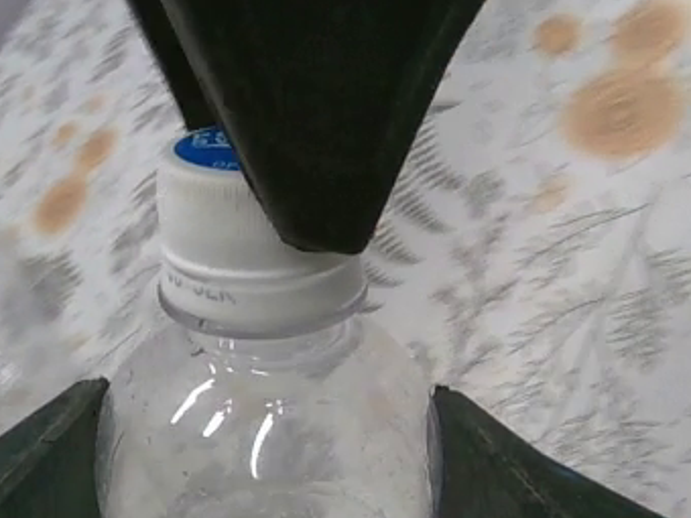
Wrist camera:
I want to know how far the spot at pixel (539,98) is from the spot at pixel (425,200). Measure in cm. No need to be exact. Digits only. 7
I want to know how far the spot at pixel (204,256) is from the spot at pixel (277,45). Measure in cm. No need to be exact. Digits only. 3
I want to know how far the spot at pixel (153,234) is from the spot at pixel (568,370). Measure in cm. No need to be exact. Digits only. 23
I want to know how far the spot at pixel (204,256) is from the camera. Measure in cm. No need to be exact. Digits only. 11
